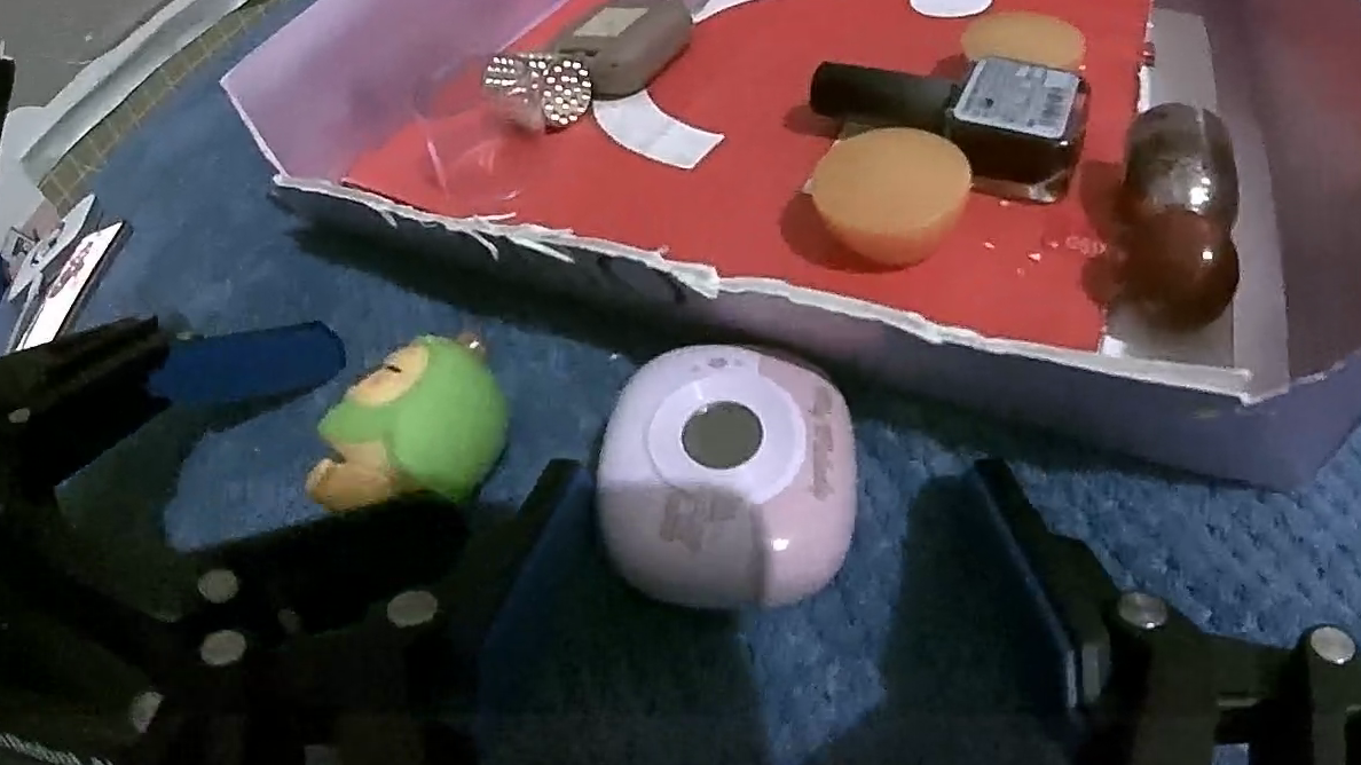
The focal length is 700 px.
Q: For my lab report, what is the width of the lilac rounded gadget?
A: 0.044 m
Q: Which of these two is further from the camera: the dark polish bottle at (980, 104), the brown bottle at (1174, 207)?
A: the dark polish bottle
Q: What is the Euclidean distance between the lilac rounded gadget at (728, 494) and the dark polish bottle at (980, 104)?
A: 0.114 m
